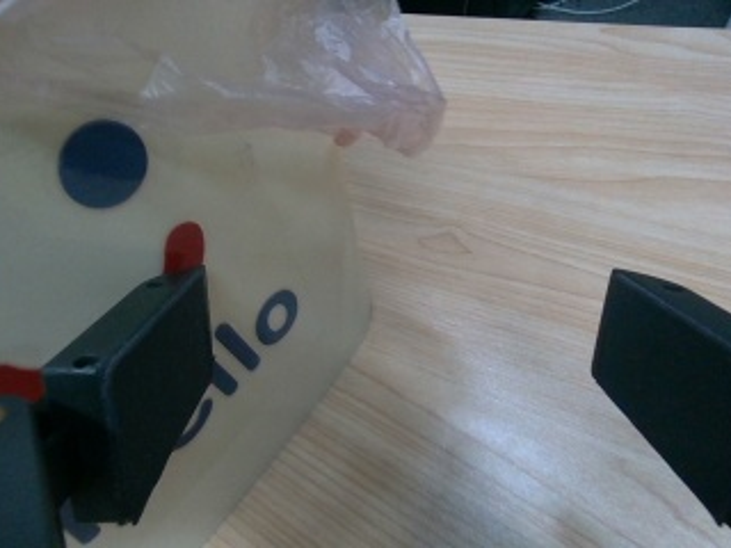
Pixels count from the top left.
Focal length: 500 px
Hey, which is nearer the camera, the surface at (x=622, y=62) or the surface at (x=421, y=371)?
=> surface at (x=421, y=371)
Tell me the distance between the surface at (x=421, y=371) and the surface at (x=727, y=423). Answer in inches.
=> 3.9
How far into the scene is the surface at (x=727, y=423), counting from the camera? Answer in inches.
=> 2.7
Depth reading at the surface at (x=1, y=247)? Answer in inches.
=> 2.8
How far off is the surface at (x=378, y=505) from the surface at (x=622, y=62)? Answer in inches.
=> 9.8
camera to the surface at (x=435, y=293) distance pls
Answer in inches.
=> 7.2
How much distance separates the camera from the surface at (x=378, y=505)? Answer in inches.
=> 5.4
